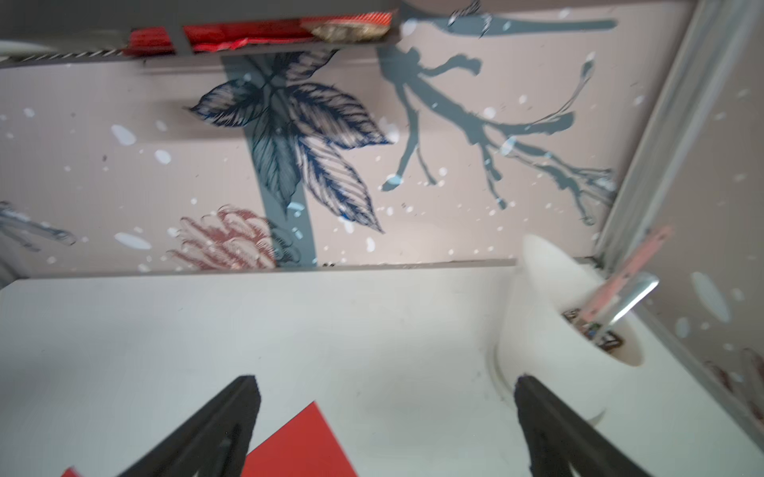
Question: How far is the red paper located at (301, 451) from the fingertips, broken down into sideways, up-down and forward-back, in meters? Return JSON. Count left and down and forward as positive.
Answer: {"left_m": 0.088, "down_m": 0.228, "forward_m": 0.094}

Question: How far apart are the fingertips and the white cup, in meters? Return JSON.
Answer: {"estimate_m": 0.195}

